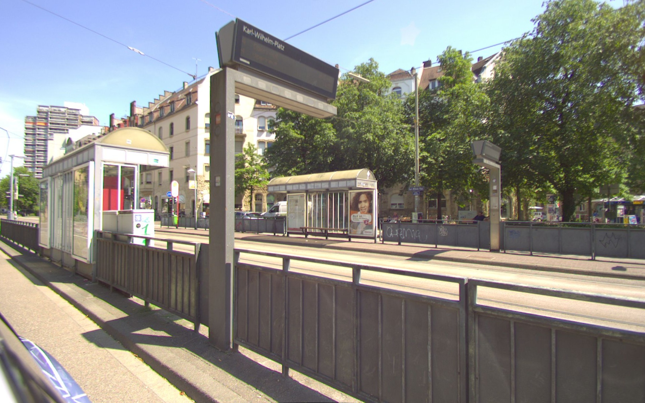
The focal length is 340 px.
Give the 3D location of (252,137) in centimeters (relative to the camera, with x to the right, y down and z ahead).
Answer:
(-882, -832, 4576)

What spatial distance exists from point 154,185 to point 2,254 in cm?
4374

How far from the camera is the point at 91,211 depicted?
6207mm

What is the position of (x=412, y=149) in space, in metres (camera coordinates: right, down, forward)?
(6.46, -3.34, 22.85)

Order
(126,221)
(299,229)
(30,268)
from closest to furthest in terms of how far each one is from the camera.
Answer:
1. (126,221)
2. (30,268)
3. (299,229)

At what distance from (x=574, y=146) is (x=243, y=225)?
17.8 m

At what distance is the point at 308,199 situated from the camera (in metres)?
16.0

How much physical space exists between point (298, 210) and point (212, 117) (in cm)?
1296

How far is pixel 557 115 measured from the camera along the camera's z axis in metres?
16.4

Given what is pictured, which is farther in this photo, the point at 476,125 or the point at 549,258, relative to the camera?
the point at 476,125

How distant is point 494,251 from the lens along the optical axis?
415 inches

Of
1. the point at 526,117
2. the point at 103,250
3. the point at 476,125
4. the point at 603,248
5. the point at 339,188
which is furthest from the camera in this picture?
the point at 476,125

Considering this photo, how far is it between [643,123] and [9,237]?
26660mm

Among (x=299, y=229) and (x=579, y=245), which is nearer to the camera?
(x=579, y=245)

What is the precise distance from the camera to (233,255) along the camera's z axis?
11238 millimetres

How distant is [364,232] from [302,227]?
12.0 ft

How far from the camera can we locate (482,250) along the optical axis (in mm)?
11027

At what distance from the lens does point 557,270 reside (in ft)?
25.6

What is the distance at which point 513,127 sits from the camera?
67.8 feet

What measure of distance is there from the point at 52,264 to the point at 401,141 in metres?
19.8

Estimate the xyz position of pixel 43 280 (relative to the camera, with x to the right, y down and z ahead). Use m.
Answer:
(-5.45, 1.55, 6.66)

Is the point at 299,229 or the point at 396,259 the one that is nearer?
the point at 396,259

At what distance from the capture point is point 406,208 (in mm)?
42648
